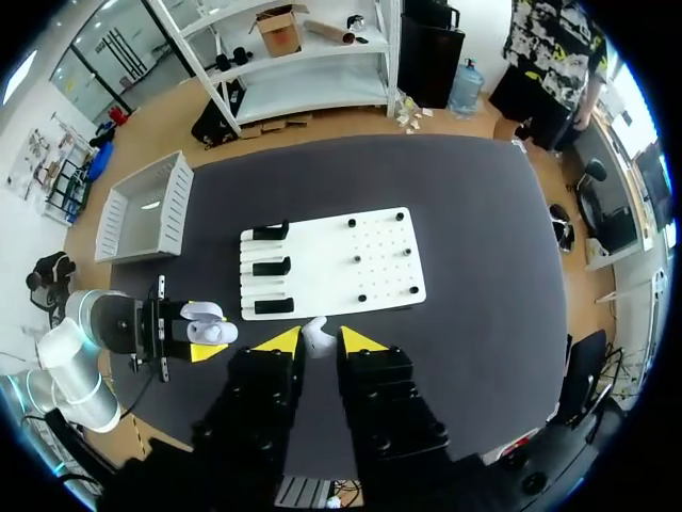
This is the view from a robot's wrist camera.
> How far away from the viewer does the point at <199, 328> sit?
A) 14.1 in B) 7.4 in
B
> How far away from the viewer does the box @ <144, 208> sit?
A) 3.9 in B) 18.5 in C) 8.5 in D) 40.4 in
B
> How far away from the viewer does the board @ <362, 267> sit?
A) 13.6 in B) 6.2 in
A
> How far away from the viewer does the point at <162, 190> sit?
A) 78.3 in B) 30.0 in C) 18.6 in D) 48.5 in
C
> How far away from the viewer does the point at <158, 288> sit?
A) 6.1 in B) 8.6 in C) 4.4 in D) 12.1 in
B
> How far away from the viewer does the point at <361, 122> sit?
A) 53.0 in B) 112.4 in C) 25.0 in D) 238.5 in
A
